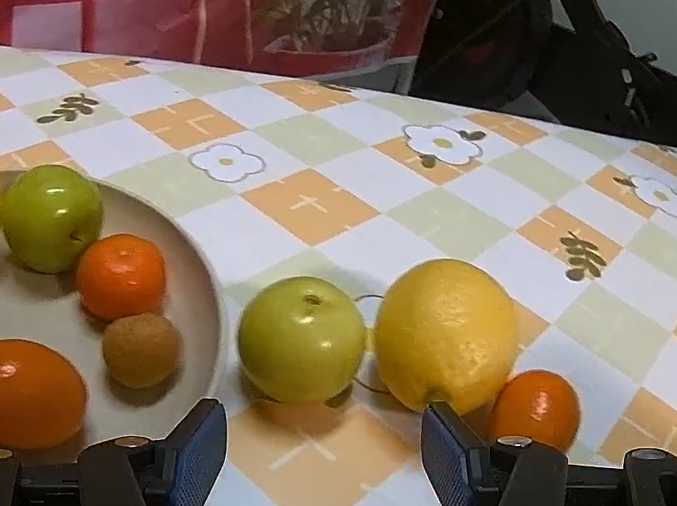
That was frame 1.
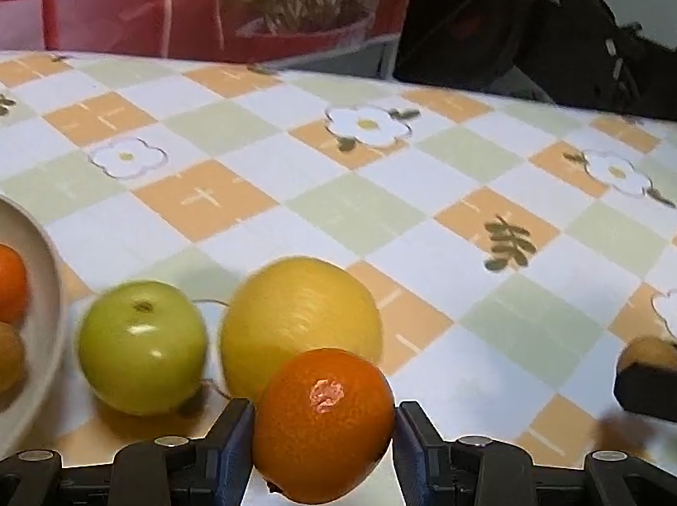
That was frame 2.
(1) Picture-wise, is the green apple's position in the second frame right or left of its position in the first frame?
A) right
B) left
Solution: B
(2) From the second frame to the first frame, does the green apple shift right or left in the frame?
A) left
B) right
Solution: B
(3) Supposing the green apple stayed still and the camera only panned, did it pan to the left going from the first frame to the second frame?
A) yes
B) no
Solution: B
